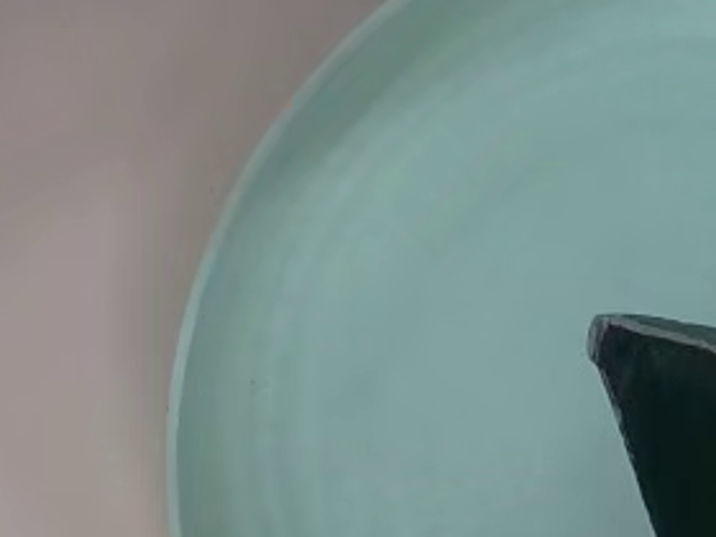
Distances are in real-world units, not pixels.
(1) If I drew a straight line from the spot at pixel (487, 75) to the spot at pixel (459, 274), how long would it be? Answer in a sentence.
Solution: The direct distance between the spot at pixel (487, 75) and the spot at pixel (459, 274) works out to 39 millimetres.
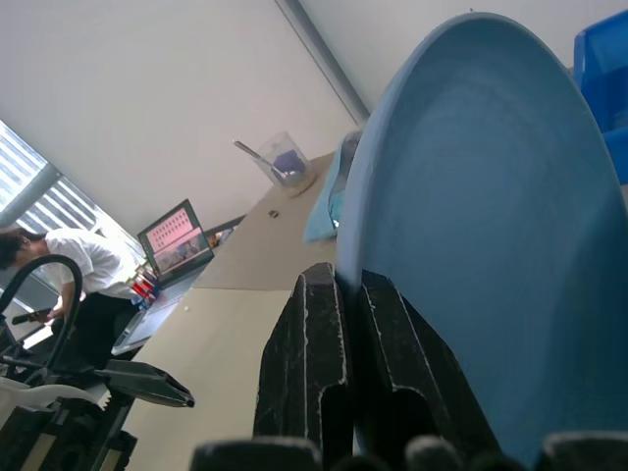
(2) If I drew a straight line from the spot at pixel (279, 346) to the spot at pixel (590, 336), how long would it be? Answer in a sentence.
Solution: The direct distance between the spot at pixel (279, 346) and the spot at pixel (590, 336) works out to 160 millimetres.
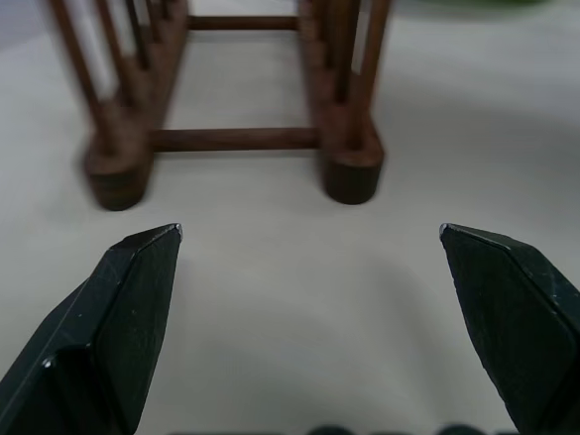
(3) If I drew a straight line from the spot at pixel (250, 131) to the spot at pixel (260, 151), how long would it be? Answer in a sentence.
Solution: The direct distance between the spot at pixel (250, 131) and the spot at pixel (260, 151) works out to 17 millimetres.
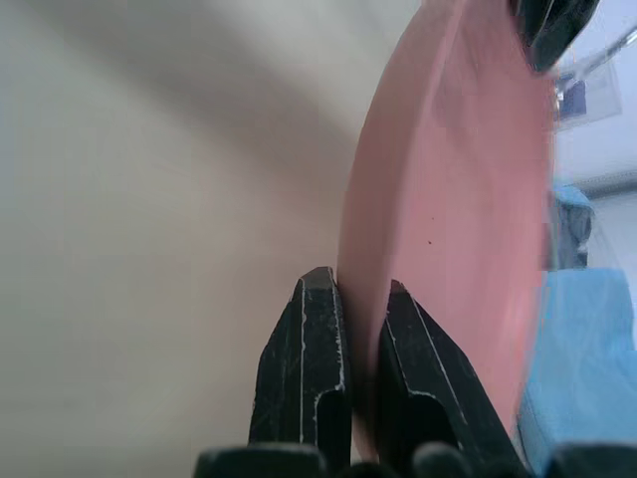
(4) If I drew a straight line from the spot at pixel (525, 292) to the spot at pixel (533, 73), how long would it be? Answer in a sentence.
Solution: The direct distance between the spot at pixel (525, 292) and the spot at pixel (533, 73) works out to 113 millimetres.
